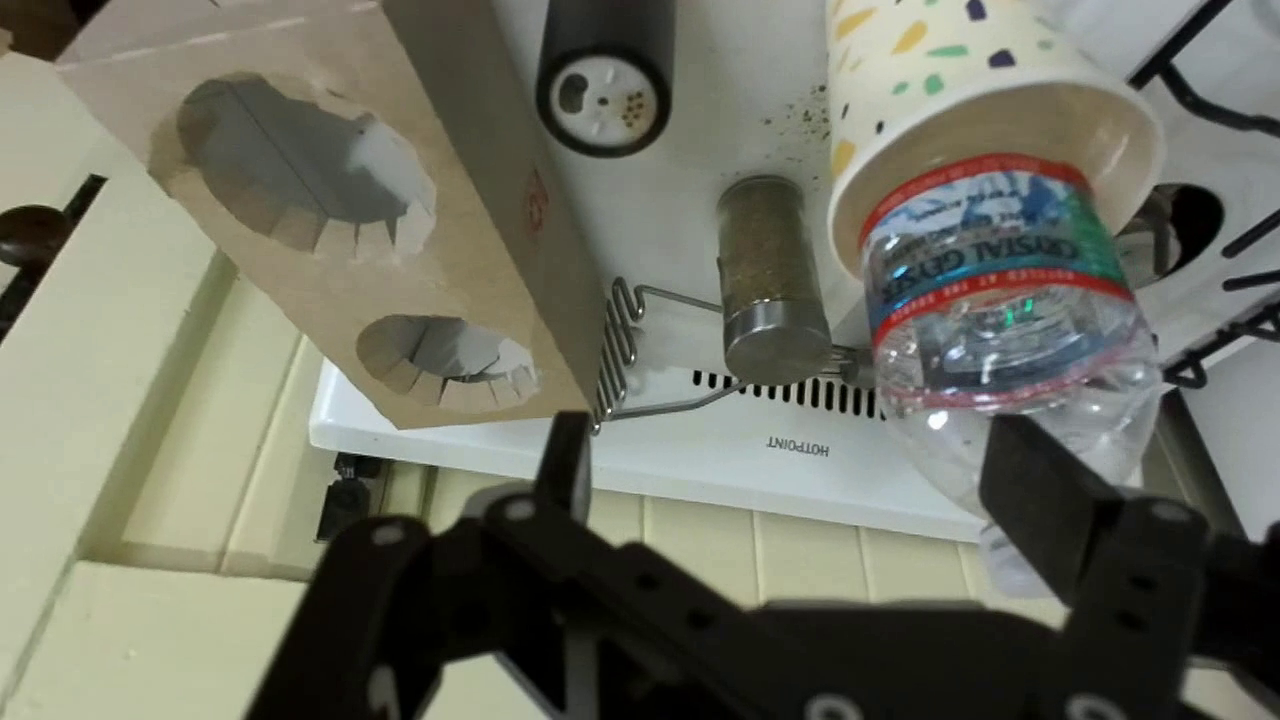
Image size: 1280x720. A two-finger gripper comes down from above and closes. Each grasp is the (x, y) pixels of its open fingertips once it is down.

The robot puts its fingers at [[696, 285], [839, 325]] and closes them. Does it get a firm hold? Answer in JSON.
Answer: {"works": true}

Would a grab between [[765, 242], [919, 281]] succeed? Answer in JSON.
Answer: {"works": false, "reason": "slips"}

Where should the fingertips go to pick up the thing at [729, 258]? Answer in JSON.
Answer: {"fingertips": [[696, 312], [849, 293]]}

